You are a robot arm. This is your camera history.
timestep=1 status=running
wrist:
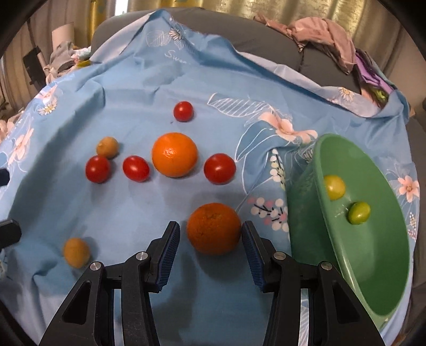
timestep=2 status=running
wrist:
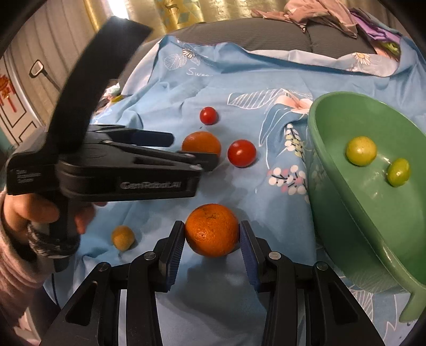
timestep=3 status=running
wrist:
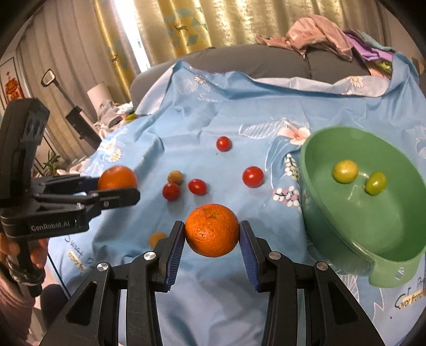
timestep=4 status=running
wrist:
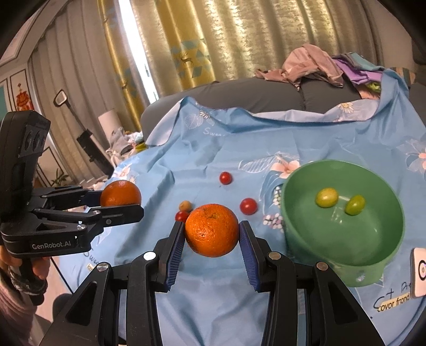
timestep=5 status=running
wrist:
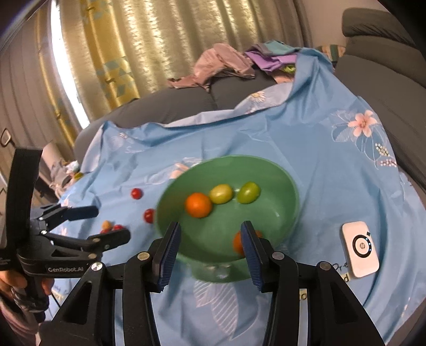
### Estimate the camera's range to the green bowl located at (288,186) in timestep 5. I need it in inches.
8.4in

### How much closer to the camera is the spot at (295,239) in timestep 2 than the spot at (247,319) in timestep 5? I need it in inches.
2.1in

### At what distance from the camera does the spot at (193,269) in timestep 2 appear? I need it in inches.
4.8in

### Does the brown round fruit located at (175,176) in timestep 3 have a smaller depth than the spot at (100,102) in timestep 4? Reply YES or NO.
YES

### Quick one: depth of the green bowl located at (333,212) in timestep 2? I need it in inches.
2.8in

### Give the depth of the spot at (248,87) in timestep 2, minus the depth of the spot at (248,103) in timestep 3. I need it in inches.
-6.0in

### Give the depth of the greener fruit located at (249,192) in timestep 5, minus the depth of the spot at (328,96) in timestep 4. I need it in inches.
-6.2in

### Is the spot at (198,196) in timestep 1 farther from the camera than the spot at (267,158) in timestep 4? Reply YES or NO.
NO

